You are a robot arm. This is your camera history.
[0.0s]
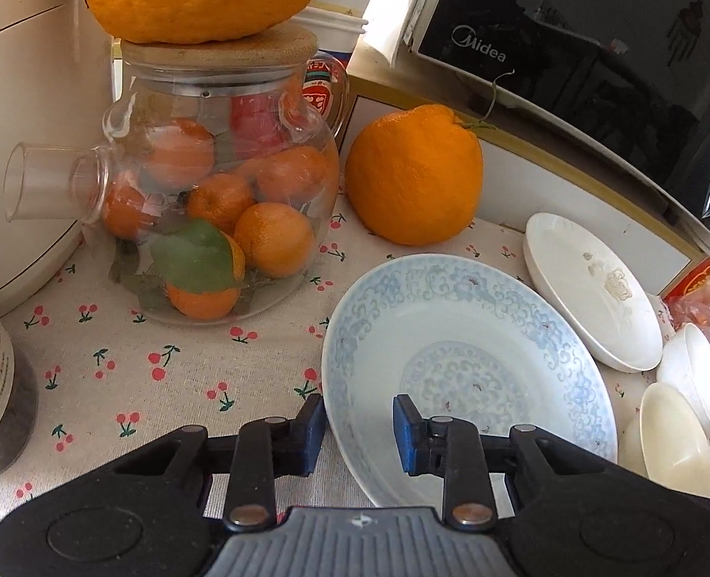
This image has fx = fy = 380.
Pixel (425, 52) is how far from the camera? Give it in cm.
20.4
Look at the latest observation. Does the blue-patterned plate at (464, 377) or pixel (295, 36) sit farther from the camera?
blue-patterned plate at (464, 377)
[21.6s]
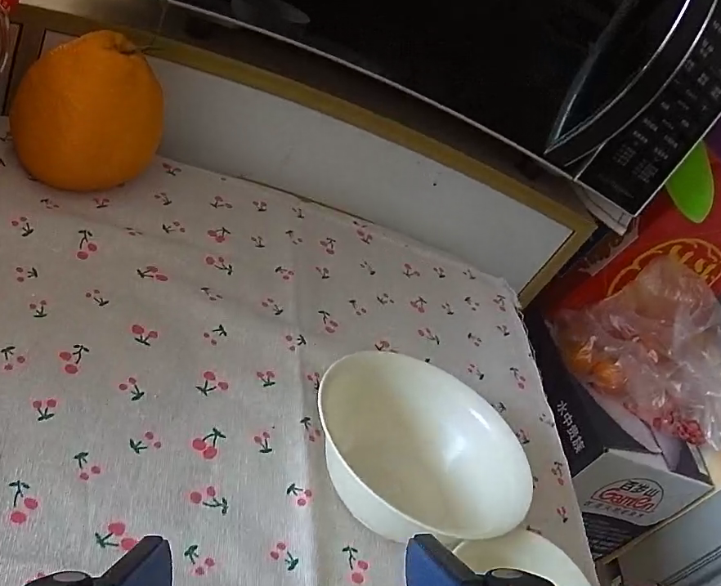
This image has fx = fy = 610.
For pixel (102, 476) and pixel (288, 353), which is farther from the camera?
pixel (288, 353)
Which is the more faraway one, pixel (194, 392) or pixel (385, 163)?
pixel (385, 163)
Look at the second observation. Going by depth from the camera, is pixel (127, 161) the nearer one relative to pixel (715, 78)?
Yes.
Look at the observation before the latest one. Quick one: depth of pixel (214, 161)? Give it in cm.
13.9
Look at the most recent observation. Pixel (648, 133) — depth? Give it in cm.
41.3
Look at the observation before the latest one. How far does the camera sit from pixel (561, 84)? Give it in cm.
20.8
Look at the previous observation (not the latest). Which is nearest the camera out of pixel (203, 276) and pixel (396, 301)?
pixel (203, 276)
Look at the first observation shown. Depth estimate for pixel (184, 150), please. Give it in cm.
12.9
